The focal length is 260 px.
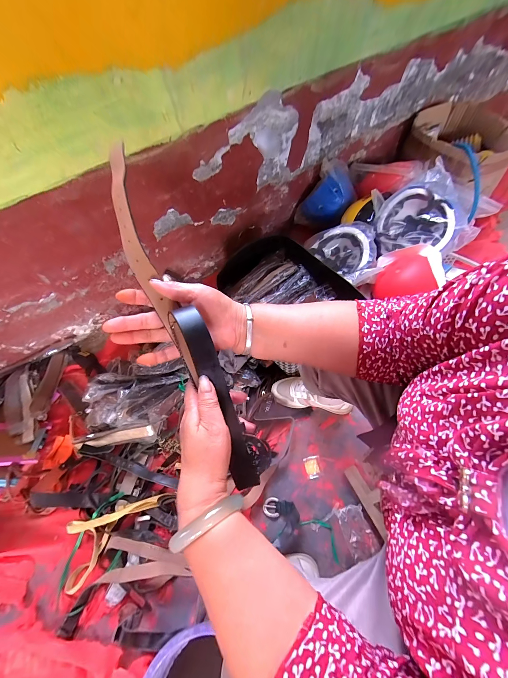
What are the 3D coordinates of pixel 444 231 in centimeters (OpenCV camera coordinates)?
(64.0, -35.9, 87.3)

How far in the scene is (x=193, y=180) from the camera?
0.810 metres

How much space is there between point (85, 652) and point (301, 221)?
4.677 ft

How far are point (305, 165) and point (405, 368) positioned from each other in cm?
99.0

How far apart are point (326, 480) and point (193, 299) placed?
664 mm

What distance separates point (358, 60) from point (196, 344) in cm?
114.6

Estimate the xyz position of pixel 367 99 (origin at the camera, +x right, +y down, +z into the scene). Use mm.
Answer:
(404, -849, 929)

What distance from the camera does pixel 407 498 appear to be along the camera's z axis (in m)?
0.250

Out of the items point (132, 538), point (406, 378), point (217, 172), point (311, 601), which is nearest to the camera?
point (311, 601)

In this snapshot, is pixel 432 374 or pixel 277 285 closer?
pixel 432 374

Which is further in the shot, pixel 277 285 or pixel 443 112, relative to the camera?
pixel 443 112

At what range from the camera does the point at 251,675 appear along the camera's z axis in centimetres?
18.6

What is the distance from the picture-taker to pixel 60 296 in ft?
2.802

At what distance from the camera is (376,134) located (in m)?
1.061

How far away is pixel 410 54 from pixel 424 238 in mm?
611

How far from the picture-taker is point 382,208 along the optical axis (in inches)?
36.05

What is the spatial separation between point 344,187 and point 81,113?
85.3 centimetres

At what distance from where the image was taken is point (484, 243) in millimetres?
1048

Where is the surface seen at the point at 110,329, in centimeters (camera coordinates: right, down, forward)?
(-15.9, -1.0, 28.9)

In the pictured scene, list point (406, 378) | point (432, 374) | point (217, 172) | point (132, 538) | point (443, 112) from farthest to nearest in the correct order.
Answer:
point (443, 112) > point (217, 172) > point (132, 538) > point (406, 378) > point (432, 374)

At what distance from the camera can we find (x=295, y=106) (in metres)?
0.823

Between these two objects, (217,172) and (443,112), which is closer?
(217,172)

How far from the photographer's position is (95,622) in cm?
61.7
